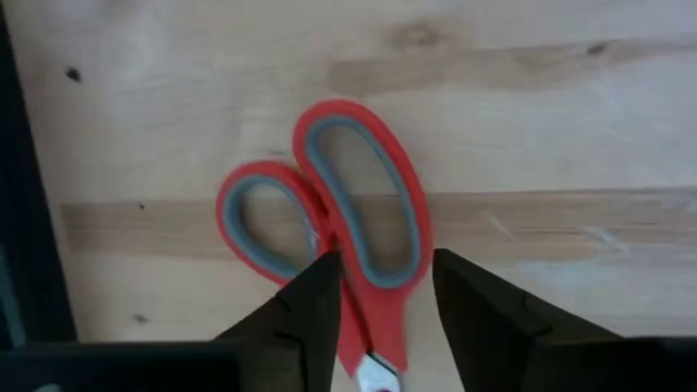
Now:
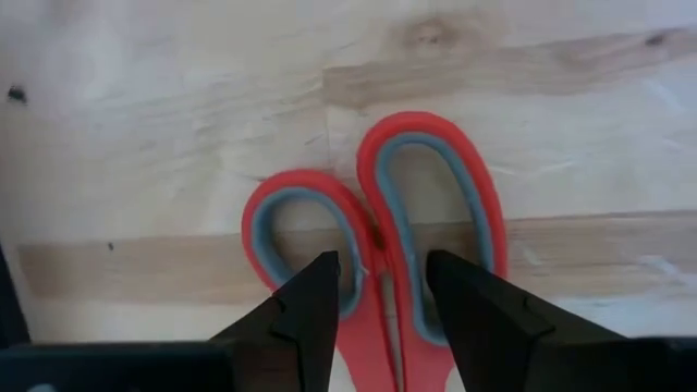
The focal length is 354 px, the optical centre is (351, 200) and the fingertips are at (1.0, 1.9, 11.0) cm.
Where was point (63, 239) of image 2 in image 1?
[98, 199]
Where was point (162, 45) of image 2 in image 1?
[199, 39]
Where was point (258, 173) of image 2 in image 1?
[271, 146]
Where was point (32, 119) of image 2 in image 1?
[84, 94]
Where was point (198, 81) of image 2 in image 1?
[226, 70]
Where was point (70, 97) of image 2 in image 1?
[117, 77]
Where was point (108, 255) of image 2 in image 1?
[136, 214]
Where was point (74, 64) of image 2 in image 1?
[123, 52]
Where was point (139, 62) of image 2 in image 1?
[178, 52]
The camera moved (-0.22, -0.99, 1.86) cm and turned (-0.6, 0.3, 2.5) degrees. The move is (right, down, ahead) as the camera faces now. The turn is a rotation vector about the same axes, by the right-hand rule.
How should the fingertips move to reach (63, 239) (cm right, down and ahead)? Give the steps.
Match in image 1: (98, 199)
Lens distortion: small
Corrected for the turn = (98, 199) rotated by (0.6, -0.3, -2.5) degrees = (95, 206)
Parallax in y = 206 - 239 = -33 px
Pixels from centre = 206 - 200 = 6 px
Depth = (focal length * move down - pixels from centre * move ahead) / parallax = (354 * (-0.99) - 6 * 1.86) / (-33) = (-350.46 - 11.16) / (-33) = -361.62 / (-33) = 11.0 cm
Right of the camera = (x - centre x) * depth / focal length = (63 - 351) * 11.0 / 354 = -8.9 cm
Down from the camera = (y - centre y) * depth / focal length = (239 - 200) * 11.0 / 354 = 1.2 cm
Offset = (right, down, depth) - fingertips = (-8.9, 1.2, 11.0) - (1.0, 1.9, 11.0) = (-9.9, -0.7, 0.0) cm
Is that point where the fingertips would close? no
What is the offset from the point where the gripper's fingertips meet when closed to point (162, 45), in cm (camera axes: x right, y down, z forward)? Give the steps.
Match in image 1: (199, 39)
Lens distortion: small
Corrected for the turn = (199, 39) rotated by (0.6, -0.3, -2.5) degrees = (189, 41)
Parallax in x = 189 - 162 = 27 px
Pixels from centre = 189 - 351 = -162 px
Depth = (focal length * move right - pixels from centre * move ahead) / parallax = (354 * (-0.22) - (-162) * 1.86) / 27 = (-77.88 - (-301.32)) / 27 = 223.44 / 27 = 8.3 cm
Right of the camera = (x - centre x) * depth / focal length = (162 - 351) * 8.3 / 354 = -4.4 cm
Down from the camera = (y - centre y) * depth / focal length = (45 - 200) * 8.3 / 354 = -3.6 cm
Offset = (right, down, depth) - fingertips = (-4.4, -3.6, 8.3) - (1.0, 1.9, 11.0) = (-5.4, -5.5, -2.7) cm
Is that point where the fingertips would close? no
